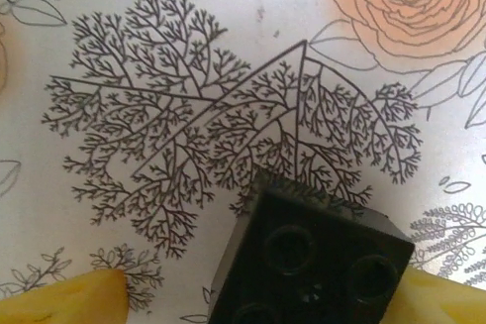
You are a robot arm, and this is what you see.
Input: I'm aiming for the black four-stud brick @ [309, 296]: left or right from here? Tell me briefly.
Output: To center on the black four-stud brick @ [309, 296], the arm must translate right.
